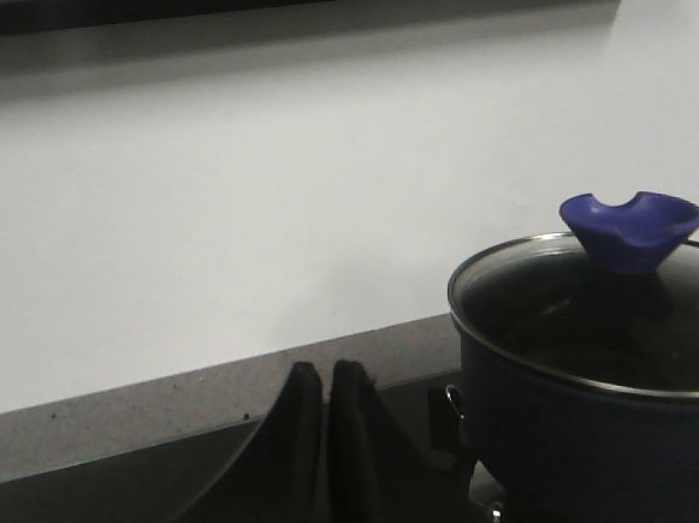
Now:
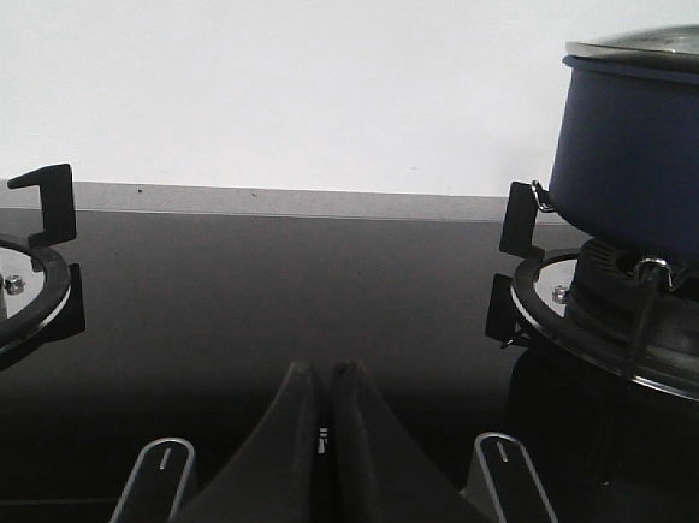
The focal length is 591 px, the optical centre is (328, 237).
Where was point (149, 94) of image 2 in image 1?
[41, 317]
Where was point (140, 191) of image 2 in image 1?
[54, 417]
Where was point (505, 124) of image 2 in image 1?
[415, 254]
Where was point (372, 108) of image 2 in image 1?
[279, 272]
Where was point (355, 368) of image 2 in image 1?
on the gripper
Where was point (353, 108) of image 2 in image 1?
[260, 277]
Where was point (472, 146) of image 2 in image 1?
[387, 281]
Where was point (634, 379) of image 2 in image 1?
out of view
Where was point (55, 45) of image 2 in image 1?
out of view
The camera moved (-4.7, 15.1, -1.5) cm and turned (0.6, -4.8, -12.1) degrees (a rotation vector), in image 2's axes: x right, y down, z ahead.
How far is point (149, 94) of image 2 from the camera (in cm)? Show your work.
Same point in image 1: (41, 317)
Lens distortion: small
With the camera's turn undone = (41, 317) rotated by (-0.6, 4.8, 12.1) degrees = (89, 266)
Disparity in y = 266 - 94 = 172 px
Pixels from centre = 266 - 237 = 29 px
Depth = (focal length · move down - pixels from centre · move ahead) / disparity = (591 · 15.1 - 29 · (-1.5)) / 172 = (8924.1 - (-43.5)) / 172 = 8967.6 / 172 = 52.1 cm
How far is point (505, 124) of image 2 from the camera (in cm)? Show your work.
Same point in image 1: (415, 254)
Lens distortion: small
With the camera's turn undone = (415, 254) rotated by (-0.6, 4.8, 12.1) degrees = (460, 284)
Disparity in y = 284 - 124 = 160 px
Pixels from centre = 284 - 237 = 47 px
Depth = (focal length · move down - pixels from centre · move ahead) / disparity = (591 · 15.1 - 47 · (-1.5)) / 160 = (8924.1 - (-70.5)) / 160 = 8994.6 / 160 = 56.2 cm
